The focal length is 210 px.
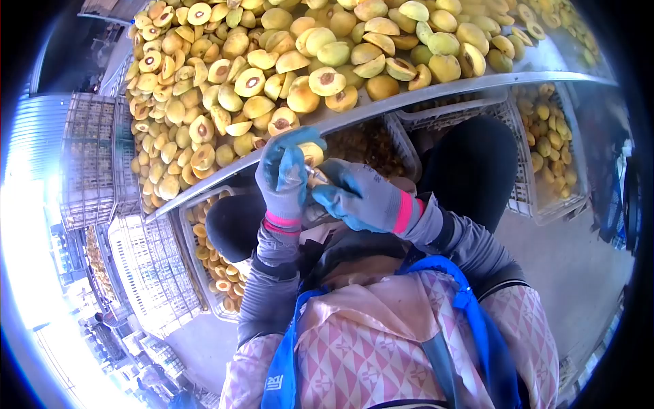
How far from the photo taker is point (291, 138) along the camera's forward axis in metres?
0.232

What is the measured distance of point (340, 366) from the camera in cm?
16.1

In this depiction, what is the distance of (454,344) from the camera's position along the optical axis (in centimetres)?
12.6

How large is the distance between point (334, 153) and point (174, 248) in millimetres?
805

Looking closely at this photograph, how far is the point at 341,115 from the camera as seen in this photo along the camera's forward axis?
32.9 cm

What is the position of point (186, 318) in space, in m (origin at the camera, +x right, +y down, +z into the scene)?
(-0.567, 0.489, 0.651)

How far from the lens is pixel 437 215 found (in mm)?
229

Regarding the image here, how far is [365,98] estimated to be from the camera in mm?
351

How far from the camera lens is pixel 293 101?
1.132 ft

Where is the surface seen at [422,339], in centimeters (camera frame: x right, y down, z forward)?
(10.2, 13.8, 15.9)

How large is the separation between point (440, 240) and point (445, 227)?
0.019 m

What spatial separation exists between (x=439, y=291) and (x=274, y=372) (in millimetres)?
214

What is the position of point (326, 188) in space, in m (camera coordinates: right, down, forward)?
(0.007, -0.017, 0.242)

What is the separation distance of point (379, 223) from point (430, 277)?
0.108 m

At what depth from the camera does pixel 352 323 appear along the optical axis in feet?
0.671

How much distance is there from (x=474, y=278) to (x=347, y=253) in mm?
226

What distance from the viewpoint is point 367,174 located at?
0.226m

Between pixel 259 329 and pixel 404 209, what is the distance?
276 millimetres
